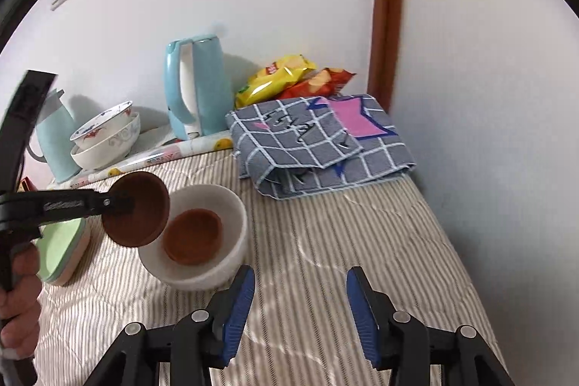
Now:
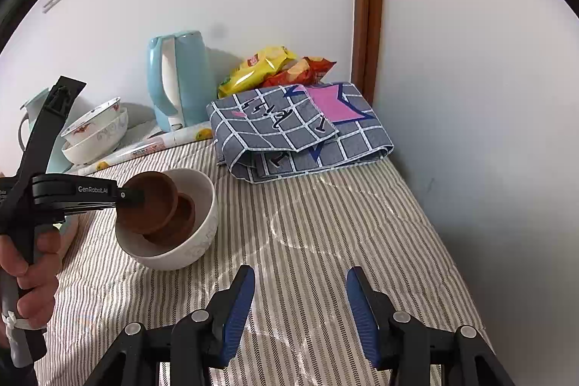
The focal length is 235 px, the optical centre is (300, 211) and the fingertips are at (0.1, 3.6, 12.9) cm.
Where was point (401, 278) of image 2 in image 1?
[424, 297]
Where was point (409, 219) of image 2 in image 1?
[431, 238]
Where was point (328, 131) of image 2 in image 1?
[351, 147]
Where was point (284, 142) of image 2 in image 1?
[309, 158]
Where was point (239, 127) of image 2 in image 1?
[263, 140]
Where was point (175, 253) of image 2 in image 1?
[200, 273]
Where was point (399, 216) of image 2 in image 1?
[422, 236]
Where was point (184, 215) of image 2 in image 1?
[212, 234]
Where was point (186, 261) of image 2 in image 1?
[212, 282]
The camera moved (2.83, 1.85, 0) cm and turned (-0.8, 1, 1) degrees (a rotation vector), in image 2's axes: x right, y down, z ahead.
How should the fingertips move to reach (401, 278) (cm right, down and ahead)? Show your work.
Same point in image 1: (424, 297)
Lens distortion: too large to triangulate
Depth ≈ 22.6 cm
Right of the camera ≈ 10.8 cm
Down from the camera ≈ 7.1 cm
Offset = (right, down, depth) - fingertips = (10.8, 7.1, 22.6) - (0.1, 3.6, 12.9) = (10.7, 3.5, 9.7) cm
Between the fingers? no
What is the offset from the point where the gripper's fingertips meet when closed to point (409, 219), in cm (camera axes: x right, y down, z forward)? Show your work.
Same point in image 1: (431, 238)
Lens distortion: too large to triangulate
Depth ≈ 27.9 cm
Right of the camera ≈ 14.1 cm
Down from the camera ≈ 1.0 cm
Offset = (right, down, depth) - fingertips = (14.1, 1.0, 27.9) - (0.1, 3.6, 12.9) = (14.0, -2.6, 15.0) cm
Between the fingers? no
